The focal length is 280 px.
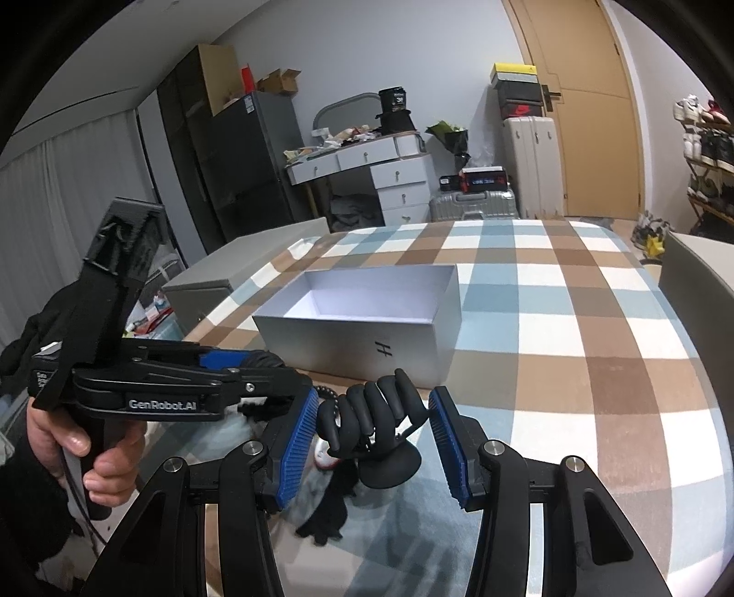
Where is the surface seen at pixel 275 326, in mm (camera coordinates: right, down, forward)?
(-93, 7, 255)

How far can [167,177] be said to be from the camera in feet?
6.89

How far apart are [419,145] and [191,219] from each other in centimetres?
232.7

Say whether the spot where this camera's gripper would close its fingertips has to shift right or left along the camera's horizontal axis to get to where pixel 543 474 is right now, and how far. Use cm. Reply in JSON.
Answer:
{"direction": "right", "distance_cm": 4.8}

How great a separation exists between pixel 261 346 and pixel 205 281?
0.32m

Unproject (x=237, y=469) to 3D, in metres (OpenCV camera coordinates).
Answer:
(-0.037, 0.041, 0.063)

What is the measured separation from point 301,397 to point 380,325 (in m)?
0.11

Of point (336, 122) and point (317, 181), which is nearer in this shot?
point (336, 122)

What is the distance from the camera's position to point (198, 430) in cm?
23.1

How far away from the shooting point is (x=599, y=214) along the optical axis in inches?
62.22

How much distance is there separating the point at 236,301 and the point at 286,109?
216.9 centimetres

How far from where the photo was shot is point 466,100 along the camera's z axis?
4.856ft

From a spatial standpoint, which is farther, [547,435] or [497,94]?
[497,94]

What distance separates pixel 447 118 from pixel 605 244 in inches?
71.99

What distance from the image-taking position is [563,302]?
0.26 metres

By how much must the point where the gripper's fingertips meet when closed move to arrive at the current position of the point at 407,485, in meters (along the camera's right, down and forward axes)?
(0.019, 0.067, 0.026)

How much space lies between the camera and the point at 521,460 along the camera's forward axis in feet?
0.21

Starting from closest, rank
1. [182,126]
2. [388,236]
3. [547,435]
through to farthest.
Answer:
[547,435] → [388,236] → [182,126]

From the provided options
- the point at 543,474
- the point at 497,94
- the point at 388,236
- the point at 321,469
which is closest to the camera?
the point at 543,474

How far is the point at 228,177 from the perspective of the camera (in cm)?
191.8

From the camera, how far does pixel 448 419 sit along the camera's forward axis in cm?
9.2

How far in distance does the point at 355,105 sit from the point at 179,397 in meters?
2.28

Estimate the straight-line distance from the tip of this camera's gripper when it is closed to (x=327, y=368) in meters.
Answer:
0.14

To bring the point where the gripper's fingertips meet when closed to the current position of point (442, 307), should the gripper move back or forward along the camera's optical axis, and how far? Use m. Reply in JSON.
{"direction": "forward", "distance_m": 0.074}

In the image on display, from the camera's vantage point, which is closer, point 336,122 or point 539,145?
point 539,145

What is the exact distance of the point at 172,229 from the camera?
247.4 centimetres

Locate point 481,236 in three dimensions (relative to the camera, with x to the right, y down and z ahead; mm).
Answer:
(195, -151, 475)
